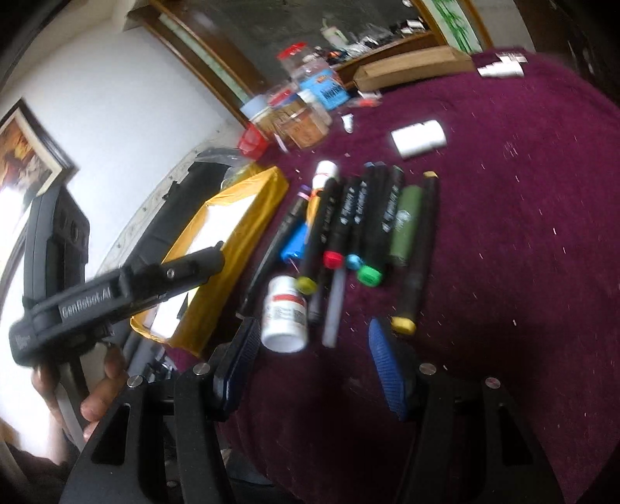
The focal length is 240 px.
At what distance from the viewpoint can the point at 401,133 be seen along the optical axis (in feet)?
0.726

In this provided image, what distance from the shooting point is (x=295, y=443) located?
0.404 feet

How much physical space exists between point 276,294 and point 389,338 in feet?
0.339

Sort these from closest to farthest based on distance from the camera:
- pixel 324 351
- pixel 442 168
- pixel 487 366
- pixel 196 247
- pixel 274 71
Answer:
pixel 487 366 < pixel 324 351 < pixel 442 168 < pixel 196 247 < pixel 274 71

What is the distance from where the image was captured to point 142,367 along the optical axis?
36.40 inches

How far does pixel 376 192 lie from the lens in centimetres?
21.4

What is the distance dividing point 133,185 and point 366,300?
164.7 centimetres

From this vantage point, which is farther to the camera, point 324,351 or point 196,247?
point 196,247

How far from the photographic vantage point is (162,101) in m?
1.230

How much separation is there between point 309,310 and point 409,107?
0.388 m

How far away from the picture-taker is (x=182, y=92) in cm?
132.9

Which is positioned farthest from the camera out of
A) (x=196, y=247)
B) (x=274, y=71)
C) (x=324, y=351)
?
(x=274, y=71)

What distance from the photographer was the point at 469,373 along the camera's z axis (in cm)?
9.5

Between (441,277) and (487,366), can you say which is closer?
(487,366)

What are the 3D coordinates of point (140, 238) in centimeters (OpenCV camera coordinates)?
(-101.5, -13.9, 114.3)

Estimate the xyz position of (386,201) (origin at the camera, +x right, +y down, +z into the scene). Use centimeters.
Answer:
(6.2, -5.0, 18.5)

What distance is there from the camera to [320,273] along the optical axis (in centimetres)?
18.9

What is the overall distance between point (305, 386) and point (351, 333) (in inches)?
1.92

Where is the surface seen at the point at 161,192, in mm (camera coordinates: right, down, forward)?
(-997, -458, 1306)

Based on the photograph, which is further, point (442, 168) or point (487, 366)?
point (442, 168)

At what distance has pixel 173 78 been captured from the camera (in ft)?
4.068

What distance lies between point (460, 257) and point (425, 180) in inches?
3.31

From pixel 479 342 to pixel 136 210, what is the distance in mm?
1662
